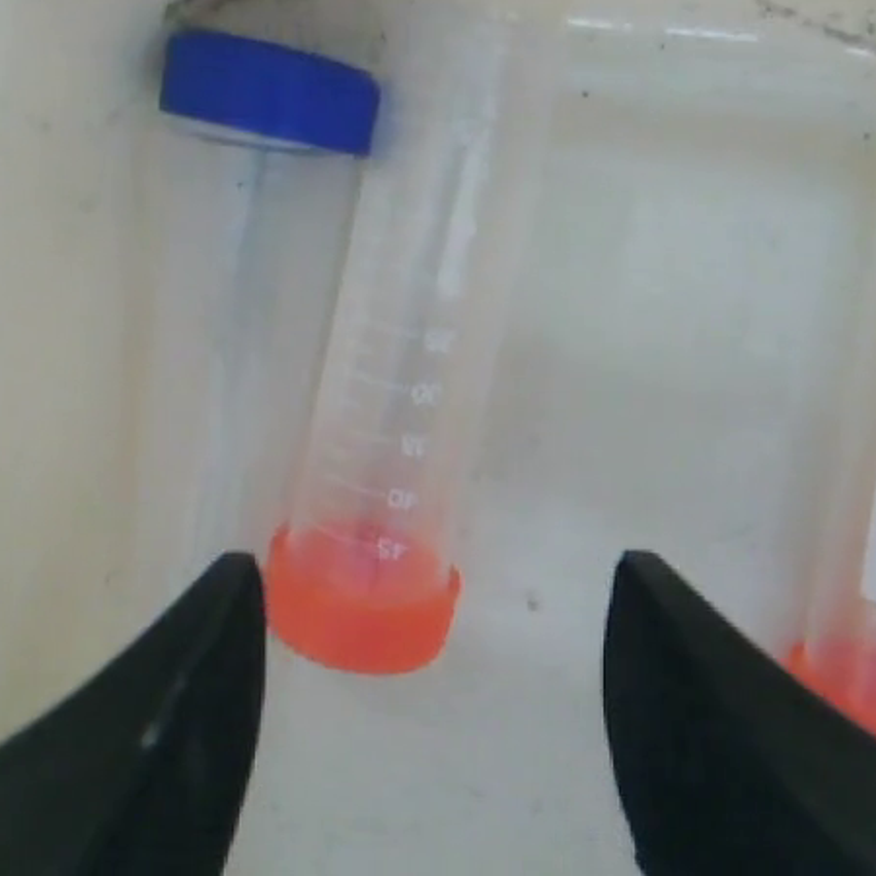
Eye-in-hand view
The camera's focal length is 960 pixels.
To aim the arm at the blue-capped tube @ <271, 94>, jog it 2.4 cm left and 6.1 cm up.
Distance from the fingertips to the orange-capped tube @ <365, 614>: 4.0 cm.
Ignoring sideways offset, the blue-capped tube @ <271, 94> is ahead of the fingertips along the tool axis by 4.4 cm.
